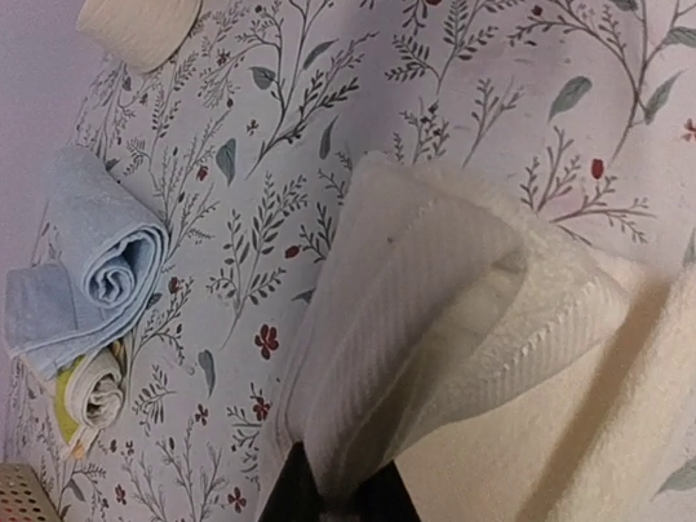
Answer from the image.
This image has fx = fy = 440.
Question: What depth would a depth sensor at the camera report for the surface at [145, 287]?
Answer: 28.2 centimetres

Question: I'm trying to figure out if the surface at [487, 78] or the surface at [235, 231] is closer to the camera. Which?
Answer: the surface at [487, 78]

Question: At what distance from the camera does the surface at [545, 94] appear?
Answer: 16.7 centimetres

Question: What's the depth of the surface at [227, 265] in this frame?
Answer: 25.0 centimetres

